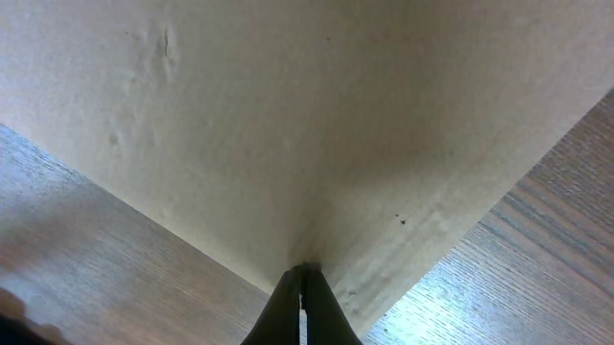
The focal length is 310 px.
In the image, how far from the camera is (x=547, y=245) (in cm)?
18.1

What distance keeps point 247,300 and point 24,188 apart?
193 mm

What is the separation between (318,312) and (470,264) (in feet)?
0.535

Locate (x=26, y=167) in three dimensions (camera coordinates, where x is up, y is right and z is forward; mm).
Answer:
(3, -208, 231)

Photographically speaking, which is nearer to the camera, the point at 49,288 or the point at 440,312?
the point at 440,312

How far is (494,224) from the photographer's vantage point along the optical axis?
182 mm

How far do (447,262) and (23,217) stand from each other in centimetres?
32.0

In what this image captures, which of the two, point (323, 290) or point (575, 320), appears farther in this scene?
point (575, 320)

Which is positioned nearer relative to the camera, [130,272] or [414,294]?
[414,294]

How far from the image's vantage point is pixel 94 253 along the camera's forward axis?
245 mm

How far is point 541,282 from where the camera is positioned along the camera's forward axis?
18.8cm

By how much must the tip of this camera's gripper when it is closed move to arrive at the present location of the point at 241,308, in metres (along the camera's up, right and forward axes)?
(-0.069, -0.048, 0.141)

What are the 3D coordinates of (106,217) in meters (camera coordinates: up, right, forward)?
(-0.034, -0.149, 0.232)

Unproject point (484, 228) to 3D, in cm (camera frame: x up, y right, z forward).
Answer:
(-3.4, 10.8, 18.4)

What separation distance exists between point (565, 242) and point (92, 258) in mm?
329

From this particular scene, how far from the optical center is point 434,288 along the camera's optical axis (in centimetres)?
20.2

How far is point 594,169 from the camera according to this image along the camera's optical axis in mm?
164

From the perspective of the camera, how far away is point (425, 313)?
209mm

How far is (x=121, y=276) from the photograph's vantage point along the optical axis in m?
0.248

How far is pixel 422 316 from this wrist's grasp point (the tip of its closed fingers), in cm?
15.4

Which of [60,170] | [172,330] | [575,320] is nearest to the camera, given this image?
[575,320]

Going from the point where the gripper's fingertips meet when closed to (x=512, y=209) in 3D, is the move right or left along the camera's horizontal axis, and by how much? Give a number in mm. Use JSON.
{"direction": "right", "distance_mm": 120}

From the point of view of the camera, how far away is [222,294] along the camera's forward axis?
0.235 metres

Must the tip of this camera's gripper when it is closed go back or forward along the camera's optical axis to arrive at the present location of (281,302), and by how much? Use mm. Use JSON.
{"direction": "back", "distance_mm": 24}

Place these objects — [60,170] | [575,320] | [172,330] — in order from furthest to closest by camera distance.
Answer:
[172,330] → [60,170] → [575,320]

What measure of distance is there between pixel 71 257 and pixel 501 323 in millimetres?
324

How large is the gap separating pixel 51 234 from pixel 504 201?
1.073 feet
